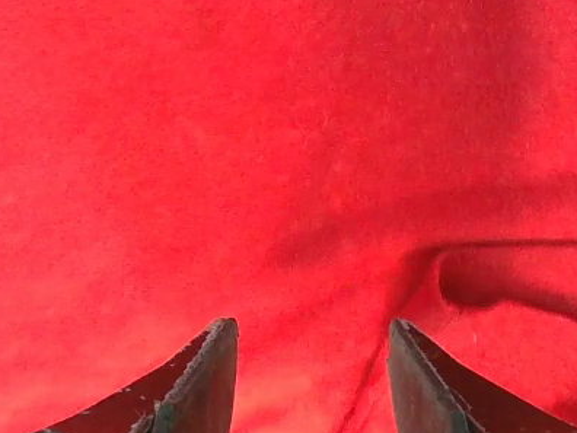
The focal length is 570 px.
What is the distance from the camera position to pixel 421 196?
151 mm

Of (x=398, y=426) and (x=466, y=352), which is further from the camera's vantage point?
(x=466, y=352)

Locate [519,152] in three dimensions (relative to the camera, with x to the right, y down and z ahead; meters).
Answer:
(0.058, -0.016, 0.143)

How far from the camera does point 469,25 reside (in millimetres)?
135

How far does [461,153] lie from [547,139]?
0.069 ft

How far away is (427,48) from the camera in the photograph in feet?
0.453

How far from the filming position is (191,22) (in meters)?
0.145

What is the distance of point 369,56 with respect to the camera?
0.141 meters

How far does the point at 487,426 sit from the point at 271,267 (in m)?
0.095

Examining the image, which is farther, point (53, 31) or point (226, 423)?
point (53, 31)

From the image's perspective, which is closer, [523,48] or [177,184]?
[523,48]

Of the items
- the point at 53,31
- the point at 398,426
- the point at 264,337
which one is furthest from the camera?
the point at 264,337

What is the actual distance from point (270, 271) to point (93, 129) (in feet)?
0.204

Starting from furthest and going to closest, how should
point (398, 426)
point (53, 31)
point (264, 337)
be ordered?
point (264, 337), point (53, 31), point (398, 426)

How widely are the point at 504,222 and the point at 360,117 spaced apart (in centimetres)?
4.7

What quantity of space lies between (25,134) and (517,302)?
145 mm

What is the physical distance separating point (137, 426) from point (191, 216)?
3.55 inches

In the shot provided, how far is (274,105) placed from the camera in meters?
0.149

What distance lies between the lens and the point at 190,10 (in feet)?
0.474

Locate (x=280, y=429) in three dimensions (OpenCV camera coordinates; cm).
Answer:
(-0.3, 7.0, 18.4)

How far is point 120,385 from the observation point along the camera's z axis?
0.630 feet

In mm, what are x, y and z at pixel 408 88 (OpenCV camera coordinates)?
(30, -31, 142)

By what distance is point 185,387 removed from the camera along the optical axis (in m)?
0.097
